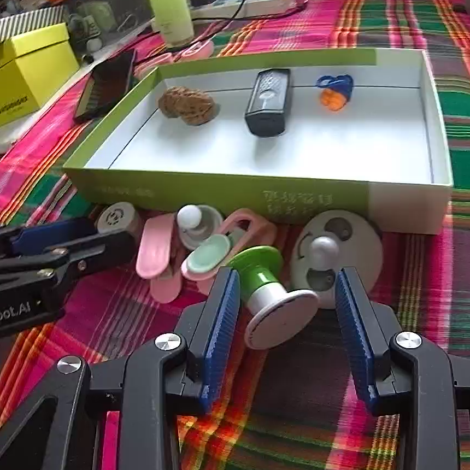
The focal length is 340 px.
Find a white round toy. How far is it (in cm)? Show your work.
Location: (333, 241)
Edges: (298, 239), (376, 280)
Span in the image = sqrt((376 - 298)^2 + (280 - 239)^2) = 88 px
Physical span: about 3.9 cm
Distance from the camera = focal length * physical span / span in the image = 340 * 3.9 / 88 = 15.1 cm
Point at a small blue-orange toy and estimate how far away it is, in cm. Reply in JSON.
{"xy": [336, 93], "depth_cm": 23.7}
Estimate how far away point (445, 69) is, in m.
0.27
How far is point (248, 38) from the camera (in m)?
0.38
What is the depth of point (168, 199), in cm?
18.8
